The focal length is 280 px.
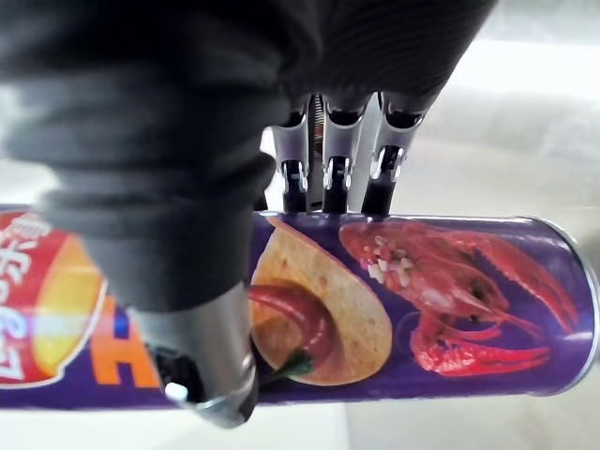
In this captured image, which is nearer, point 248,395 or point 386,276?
point 248,395

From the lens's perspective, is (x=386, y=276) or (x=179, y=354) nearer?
(x=179, y=354)

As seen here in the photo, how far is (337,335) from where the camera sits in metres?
0.10

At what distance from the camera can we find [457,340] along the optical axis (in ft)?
0.33

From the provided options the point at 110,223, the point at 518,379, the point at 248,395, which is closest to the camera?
the point at 110,223

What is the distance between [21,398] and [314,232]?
4.41 inches

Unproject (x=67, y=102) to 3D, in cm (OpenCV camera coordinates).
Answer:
(-3.3, -1.9, 4.1)

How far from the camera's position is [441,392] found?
0.339ft

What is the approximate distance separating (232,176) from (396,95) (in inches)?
2.63

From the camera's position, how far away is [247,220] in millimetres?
61

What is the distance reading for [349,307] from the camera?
0.10m

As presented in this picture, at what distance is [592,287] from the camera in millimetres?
106

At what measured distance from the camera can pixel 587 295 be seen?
105 mm

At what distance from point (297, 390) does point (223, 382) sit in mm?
36

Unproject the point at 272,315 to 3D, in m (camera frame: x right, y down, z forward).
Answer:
(-0.007, 0.027, 0.096)

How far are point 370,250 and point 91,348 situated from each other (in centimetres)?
10.0

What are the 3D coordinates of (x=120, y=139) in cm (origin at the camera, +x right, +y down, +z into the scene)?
(-2.6, -1.5, 4.3)

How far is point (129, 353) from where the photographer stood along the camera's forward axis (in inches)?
3.56

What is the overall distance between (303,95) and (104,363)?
0.10m

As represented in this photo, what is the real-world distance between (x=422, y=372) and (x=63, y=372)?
0.393 ft

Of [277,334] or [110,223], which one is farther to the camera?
[277,334]

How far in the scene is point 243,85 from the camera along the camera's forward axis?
4.5 centimetres

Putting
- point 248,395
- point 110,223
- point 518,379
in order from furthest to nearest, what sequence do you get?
point 518,379 → point 248,395 → point 110,223
